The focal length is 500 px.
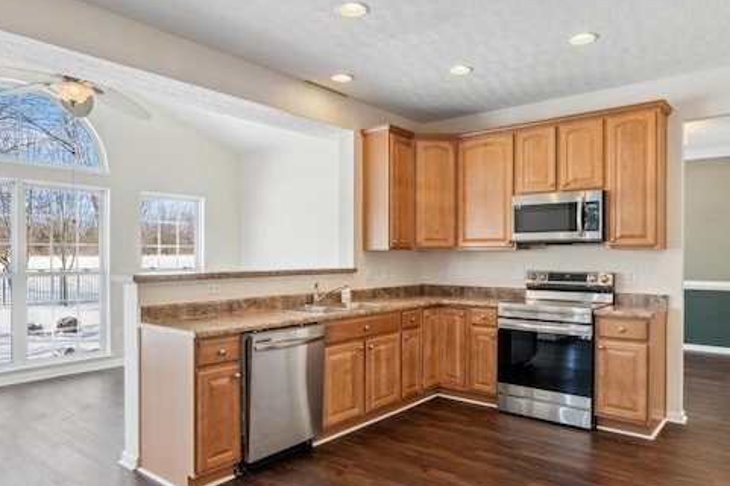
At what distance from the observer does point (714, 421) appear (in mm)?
3805

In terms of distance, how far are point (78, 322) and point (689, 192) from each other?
790 cm

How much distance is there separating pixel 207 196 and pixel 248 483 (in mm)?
5272

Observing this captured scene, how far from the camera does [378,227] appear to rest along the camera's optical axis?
4.64 metres

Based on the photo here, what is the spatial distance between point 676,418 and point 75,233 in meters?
6.56

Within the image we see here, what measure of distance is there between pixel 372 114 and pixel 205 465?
3354 mm

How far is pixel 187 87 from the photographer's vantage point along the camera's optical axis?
343 cm

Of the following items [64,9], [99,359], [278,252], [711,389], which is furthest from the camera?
[278,252]

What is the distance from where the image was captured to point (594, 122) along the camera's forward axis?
399 centimetres

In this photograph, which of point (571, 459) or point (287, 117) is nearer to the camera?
point (571, 459)

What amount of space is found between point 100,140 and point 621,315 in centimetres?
598

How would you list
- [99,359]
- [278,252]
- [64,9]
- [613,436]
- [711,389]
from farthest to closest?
[278,252] > [99,359] > [711,389] > [613,436] > [64,9]

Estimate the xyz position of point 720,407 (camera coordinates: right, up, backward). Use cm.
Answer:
(307, -142, -412)

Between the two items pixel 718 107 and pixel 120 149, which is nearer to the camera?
pixel 718 107

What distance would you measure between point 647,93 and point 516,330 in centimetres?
223

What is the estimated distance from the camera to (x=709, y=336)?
622 centimetres

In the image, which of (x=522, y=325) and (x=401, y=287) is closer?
(x=522, y=325)

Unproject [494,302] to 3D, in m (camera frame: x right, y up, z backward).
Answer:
(1.15, -0.53, -4.37)

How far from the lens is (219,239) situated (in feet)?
25.2

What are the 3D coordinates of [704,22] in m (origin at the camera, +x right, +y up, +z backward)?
(2.05, 1.33, -2.95)

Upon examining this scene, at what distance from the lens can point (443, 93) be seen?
14.6ft

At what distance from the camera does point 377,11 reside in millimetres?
2904

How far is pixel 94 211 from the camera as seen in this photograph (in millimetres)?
6309
